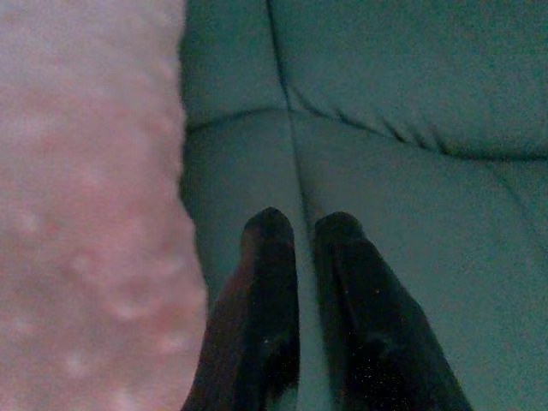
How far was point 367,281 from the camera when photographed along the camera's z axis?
6.6cm

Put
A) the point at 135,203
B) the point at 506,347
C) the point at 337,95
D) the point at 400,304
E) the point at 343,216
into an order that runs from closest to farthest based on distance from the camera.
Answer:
1. the point at 400,304
2. the point at 343,216
3. the point at 135,203
4. the point at 506,347
5. the point at 337,95

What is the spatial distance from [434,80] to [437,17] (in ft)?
0.183

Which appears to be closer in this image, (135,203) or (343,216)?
(343,216)

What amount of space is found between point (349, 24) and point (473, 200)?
0.485 feet

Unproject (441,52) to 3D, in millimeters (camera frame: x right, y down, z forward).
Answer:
(119, -107, 245)

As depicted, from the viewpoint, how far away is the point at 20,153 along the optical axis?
0.105 meters

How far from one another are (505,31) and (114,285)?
310 mm

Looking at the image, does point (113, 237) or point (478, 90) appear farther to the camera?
point (478, 90)

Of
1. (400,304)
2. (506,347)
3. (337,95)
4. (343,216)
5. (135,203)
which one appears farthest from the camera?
(337,95)

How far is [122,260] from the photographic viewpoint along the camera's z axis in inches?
4.48

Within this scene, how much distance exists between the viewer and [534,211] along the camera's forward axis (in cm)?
22.8

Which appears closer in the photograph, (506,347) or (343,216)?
(343,216)

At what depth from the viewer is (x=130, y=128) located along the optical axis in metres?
0.128

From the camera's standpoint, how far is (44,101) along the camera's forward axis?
4.44 inches

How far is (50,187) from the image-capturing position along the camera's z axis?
106 millimetres

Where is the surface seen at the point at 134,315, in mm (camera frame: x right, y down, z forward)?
(-46, 37, 112)

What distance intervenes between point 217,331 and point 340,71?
0.687ft

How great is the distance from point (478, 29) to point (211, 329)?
293 millimetres

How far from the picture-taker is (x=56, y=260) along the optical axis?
0.102 metres

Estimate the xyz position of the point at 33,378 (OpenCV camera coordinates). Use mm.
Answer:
(-63, 46, 91)

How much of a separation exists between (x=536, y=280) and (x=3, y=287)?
258 millimetres

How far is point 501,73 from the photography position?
0.247 m
